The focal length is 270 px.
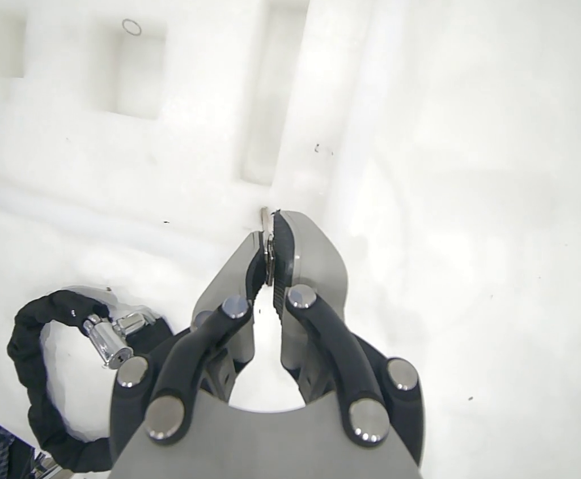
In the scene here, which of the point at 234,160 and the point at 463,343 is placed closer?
the point at 234,160

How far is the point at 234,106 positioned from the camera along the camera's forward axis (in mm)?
148

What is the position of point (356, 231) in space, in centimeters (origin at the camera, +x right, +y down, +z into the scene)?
(4.4, -0.5, 19.0)

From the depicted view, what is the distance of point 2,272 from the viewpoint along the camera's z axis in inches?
9.18

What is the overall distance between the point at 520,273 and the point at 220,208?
0.684 feet

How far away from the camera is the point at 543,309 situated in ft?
0.626

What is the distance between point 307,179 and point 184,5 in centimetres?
11.7

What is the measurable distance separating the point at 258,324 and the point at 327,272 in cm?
14.8

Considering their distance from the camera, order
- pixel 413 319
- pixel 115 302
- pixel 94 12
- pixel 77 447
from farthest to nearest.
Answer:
pixel 77 447, pixel 115 302, pixel 413 319, pixel 94 12

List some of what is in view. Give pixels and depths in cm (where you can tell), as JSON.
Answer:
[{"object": "key", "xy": [266, 216]}, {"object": "foam tray", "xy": [37, 159], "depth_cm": 17.0}, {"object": "lock cylinder", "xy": [106, 346], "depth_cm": 18.7}]

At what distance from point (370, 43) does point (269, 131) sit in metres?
0.068

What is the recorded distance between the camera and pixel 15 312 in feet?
0.803

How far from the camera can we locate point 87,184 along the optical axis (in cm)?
16.9

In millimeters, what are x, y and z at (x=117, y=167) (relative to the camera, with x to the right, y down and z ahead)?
(-112, -46, 164)

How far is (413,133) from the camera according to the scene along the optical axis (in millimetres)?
168

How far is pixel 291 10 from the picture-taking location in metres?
0.132

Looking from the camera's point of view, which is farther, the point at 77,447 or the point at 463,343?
the point at 77,447

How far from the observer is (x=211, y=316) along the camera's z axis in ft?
0.265
